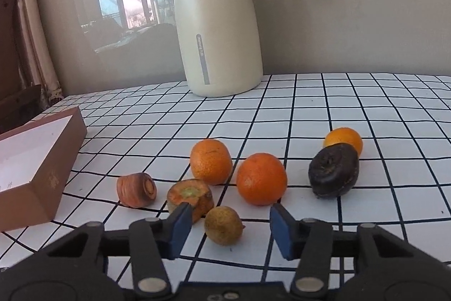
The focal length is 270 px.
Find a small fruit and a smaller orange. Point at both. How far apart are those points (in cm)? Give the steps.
Small fruit: at (261, 176), depth ≈ 18.7 cm
Smaller orange: at (344, 134), depth ≈ 21.4 cm
Gap in the image plane ≈ 8.2 cm
Depth gap = 21.4 − 18.7 = 2.7 cm
Total distance = √(gap in the image plane² + depth gap²) = √(8.2² + 2.7²) = 8.6 cm
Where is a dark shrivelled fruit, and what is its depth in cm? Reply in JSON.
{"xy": [334, 170], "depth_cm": 17.8}
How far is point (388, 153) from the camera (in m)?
0.228
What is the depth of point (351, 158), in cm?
17.8
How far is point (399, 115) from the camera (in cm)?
28.6
